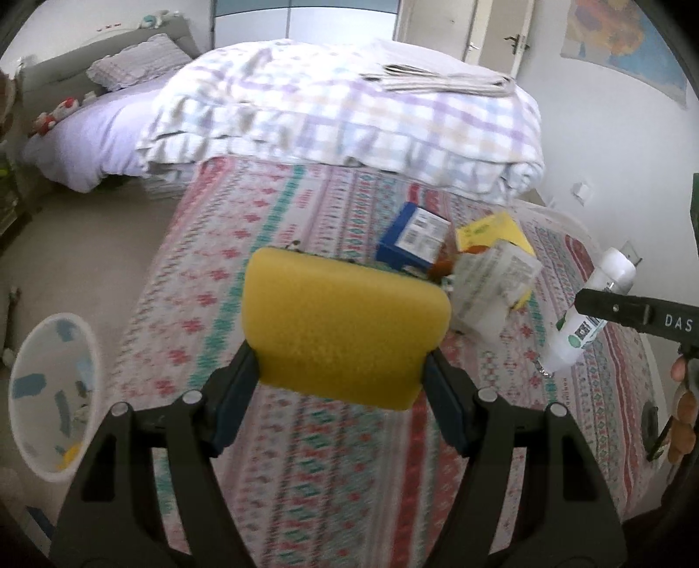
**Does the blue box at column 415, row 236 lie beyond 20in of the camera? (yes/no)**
No

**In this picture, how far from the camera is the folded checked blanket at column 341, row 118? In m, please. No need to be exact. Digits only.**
0.30

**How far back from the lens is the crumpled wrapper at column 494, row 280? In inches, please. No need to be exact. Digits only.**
8

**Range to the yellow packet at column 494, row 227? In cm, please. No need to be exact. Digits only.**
24

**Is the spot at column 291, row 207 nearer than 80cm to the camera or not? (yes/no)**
Yes

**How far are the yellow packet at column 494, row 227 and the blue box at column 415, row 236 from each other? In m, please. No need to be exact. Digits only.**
0.09

